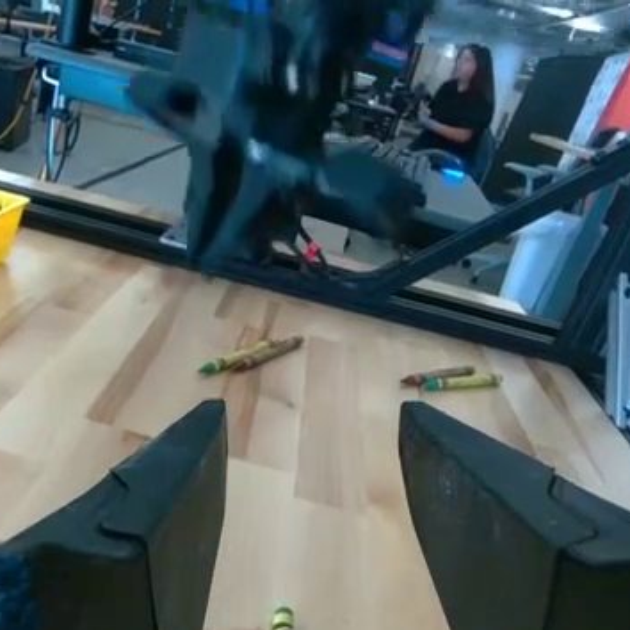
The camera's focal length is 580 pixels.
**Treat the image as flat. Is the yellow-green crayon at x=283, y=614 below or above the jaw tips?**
Below

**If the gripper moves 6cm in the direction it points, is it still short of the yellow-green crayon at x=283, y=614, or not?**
Yes

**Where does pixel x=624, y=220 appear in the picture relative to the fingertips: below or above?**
Above

